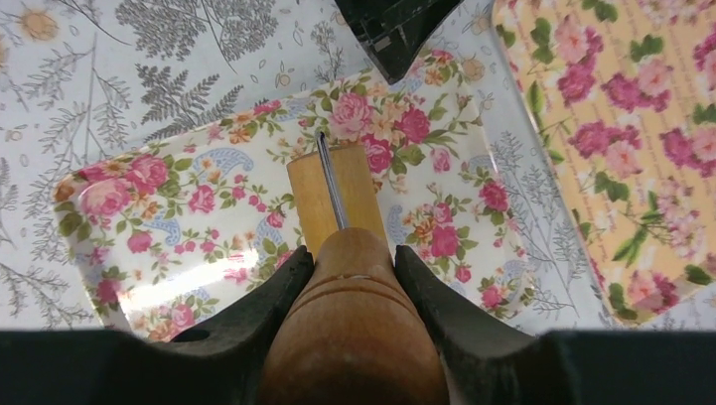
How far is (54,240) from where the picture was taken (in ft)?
0.926

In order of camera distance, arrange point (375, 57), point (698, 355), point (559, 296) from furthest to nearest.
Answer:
point (559, 296) → point (375, 57) → point (698, 355)

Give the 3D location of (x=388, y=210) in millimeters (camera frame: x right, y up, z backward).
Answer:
(23, -6, -324)

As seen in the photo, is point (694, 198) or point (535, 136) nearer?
point (535, 136)

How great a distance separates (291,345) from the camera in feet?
0.241

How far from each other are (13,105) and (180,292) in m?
0.162

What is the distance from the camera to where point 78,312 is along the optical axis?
28.7 centimetres

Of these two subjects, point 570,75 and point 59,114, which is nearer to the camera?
point 59,114

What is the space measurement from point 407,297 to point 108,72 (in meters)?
0.281

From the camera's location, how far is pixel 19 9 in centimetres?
27.4

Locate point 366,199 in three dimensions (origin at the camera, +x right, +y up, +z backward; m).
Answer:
(0.004, 0.002, -0.206)

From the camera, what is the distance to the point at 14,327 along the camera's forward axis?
0.918ft

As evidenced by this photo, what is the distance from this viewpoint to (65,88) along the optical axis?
281mm

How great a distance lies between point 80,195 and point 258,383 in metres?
0.270

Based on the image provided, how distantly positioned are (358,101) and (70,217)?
0.209 metres

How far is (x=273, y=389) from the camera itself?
2.76 inches

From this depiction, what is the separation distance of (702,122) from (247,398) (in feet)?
1.504

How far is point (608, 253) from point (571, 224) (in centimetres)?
4.2

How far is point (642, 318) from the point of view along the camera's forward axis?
0.358 m

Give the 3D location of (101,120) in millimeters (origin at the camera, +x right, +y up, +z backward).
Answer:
(-172, 55, -286)

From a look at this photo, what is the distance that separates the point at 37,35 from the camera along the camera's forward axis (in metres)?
0.277

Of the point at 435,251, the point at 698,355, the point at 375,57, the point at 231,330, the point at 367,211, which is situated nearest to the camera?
the point at 698,355

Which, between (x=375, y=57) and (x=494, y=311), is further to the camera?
(x=494, y=311)
